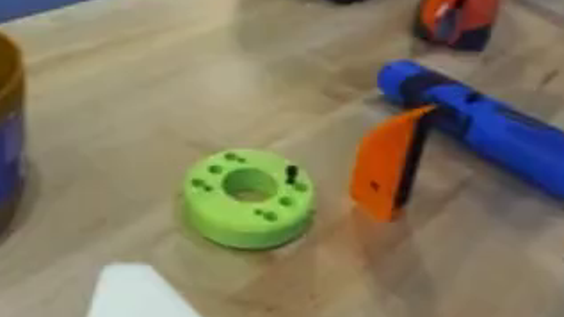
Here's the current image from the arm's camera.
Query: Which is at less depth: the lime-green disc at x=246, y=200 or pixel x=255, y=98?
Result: I'd say the lime-green disc at x=246, y=200.
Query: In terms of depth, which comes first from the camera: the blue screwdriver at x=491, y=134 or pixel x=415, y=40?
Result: The blue screwdriver at x=491, y=134 is nearer.
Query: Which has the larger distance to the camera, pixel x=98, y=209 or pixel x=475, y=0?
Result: Pixel x=475, y=0, I'd say.
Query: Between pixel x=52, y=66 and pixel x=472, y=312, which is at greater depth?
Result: Pixel x=52, y=66 sits farther back.
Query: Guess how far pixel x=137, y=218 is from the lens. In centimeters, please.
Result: Maybe 42.6 centimeters.
